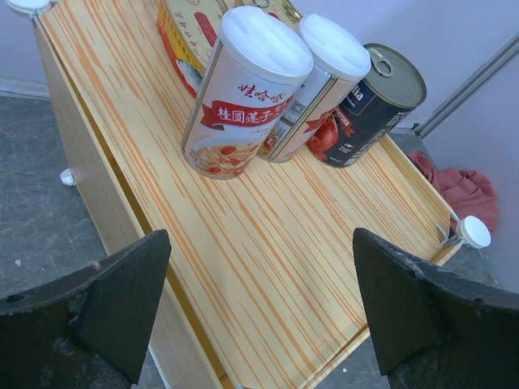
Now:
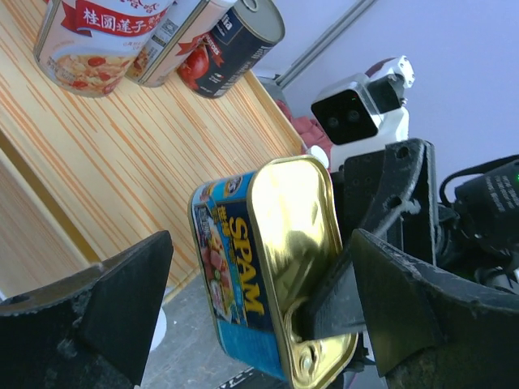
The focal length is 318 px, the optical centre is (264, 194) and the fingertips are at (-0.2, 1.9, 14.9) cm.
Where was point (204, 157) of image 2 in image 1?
[332, 234]
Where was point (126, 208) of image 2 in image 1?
[247, 297]
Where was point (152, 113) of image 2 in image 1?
[279, 190]
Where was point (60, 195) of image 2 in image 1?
[188, 283]
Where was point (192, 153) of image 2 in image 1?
[319, 231]
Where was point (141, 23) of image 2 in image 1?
[268, 112]
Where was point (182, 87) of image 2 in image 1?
[311, 159]
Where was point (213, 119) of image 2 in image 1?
[343, 190]
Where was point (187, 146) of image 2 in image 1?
[314, 223]
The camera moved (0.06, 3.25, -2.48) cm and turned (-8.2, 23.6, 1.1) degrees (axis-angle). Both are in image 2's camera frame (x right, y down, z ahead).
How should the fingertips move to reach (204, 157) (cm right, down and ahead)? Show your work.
Match in image 1: (332, 234)
Lens distortion: small
Corrected for the turn = (332, 234) rotated by (8.2, -23.6, -1.1) degrees = (199, 188)
Parallax in y = 188 - 157 = 31 px
Pixels from centre = 188 - 194 = -6 px
Depth = (focal length × move down - pixels from centre × move ahead) / parallax = (318 × 3.25 - (-6) × (-2.48)) / 31 = (1033.5 - 14.88) / 31 = 1018.62 / 31 = 32.9 cm
Right of the camera = (x - centre x) × depth / focal length = (204 - 264) × 32.9 / 318 = -6.2 cm
Down from the camera = (y - centre y) × depth / focal length = (157 - 194) × 32.9 / 318 = -3.8 cm
Offset = (right, down, depth) - fingertips = (-6.2, -3.8, 32.9) - (-0.2, 1.9, 14.9) = (-6.0, -5.7, 18.0) cm
Is that point where the fingertips would close? no
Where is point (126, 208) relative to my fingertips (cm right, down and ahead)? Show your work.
Match in image 1: (247, 297)
Lens distortion: small
Corrected for the turn = (247, 297) rotated by (8.2, -23.6, -1.1) degrees = (109, 258)
Parallax in y = 258 - 208 = 50 px
Pixels from centre = 258 - 194 = 64 px
Depth = (focal length × move down - pixels from centre × move ahead) / parallax = (318 × 3.25 - 64 × (-2.48)) / 50 = (1033.5 - (-158.72)) / 50 = 1192.22 / 50 = 23.8 cm
Right of the camera = (x - centre x) × depth / focal length = (126 - 264) × 23.8 / 318 = -10.3 cm
Down from the camera = (y - centre y) × depth / focal length = (208 - 194) × 23.8 / 318 = 1.0 cm
Offset = (right, down, depth) - fingertips = (-10.3, 1.0, 23.8) - (-0.2, 1.9, 14.9) = (-10.1, -0.9, 8.9) cm
Is that point where the fingertips would close? no
